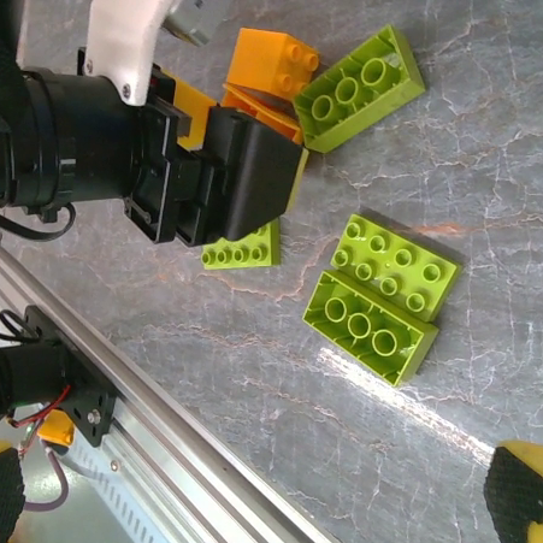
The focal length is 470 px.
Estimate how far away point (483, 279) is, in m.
0.220
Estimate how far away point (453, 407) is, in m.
0.231
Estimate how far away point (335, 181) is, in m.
0.273
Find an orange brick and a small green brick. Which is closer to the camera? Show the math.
Orange brick: at (272, 63), depth ≈ 26.3 cm
Small green brick: at (259, 249), depth ≈ 29.7 cm
Comparison: 26.3 < 29.7
Closer to the camera: orange brick
